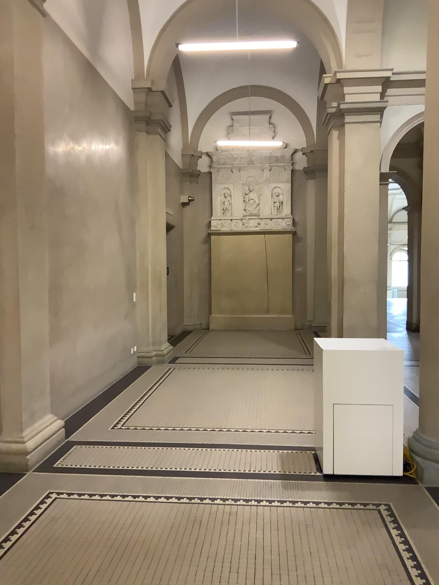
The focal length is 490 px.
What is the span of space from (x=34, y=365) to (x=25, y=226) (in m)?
1.19

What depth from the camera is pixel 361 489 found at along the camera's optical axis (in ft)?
11.7

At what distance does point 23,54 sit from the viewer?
13.3ft

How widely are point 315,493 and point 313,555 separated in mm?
762

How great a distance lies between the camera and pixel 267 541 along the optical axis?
9.41 ft

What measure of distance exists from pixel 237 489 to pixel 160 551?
0.90m

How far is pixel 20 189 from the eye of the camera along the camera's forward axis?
3.96m

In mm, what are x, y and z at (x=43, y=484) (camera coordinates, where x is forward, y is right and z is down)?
(3660, -1315, 1490)

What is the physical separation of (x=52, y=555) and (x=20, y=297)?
6.58 feet

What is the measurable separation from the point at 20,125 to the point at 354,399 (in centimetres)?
344

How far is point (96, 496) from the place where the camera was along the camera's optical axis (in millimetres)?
3484

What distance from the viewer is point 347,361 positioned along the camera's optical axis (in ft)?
12.2

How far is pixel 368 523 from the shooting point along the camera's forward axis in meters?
3.07

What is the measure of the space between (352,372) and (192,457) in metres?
1.56

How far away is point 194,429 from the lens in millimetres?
4840

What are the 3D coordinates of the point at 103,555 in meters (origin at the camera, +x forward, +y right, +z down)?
(2.75, -0.65, 1.52)

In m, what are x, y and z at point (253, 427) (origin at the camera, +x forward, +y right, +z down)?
(4.86, 0.35, 1.41)

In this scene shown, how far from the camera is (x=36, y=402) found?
14.0 ft
